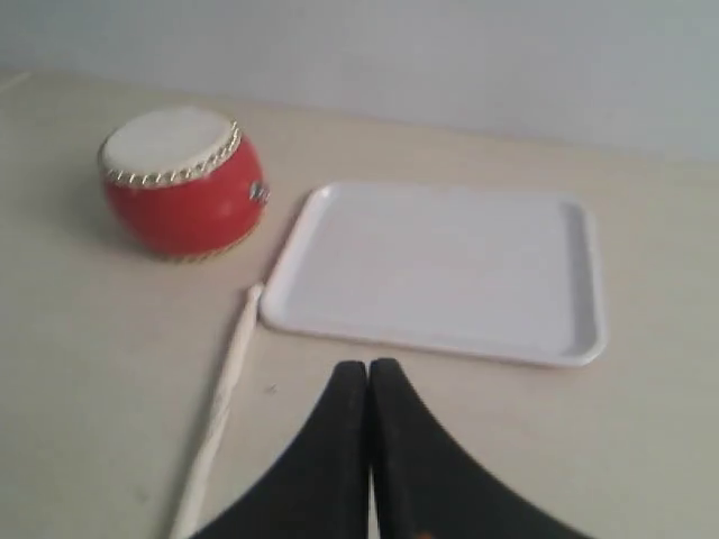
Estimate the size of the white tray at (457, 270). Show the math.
Actual size ≈ 26.8 cm
Edge pixels: (284, 250), (598, 284)
Size in the image = √((598 - 284)² + (284 - 250)²) = 316 px
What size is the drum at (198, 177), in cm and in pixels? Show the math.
Actual size ≈ 13.1 cm
Edge pixels: (112, 206), (256, 158)
Size in the image = √((256 - 112)² + (206 - 158)²) = 152 px
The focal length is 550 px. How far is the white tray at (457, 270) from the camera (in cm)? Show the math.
Distance = focal length · actual size / size in the image = 550 · 26.8 / 316 = 46.6 cm
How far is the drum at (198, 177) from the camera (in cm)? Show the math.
Distance = focal length · actual size / size in the image = 550 · 13.1 / 152 = 47.4 cm
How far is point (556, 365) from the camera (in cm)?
39.5
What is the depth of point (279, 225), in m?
0.553
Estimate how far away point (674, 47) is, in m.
0.485
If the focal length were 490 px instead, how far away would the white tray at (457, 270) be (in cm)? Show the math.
Distance = focal length · actual size / size in the image = 490 · 26.8 / 316 = 41.6 cm
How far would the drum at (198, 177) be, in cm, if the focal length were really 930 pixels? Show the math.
Distance = focal length · actual size / size in the image = 930 · 13.1 / 152 = 80.2 cm
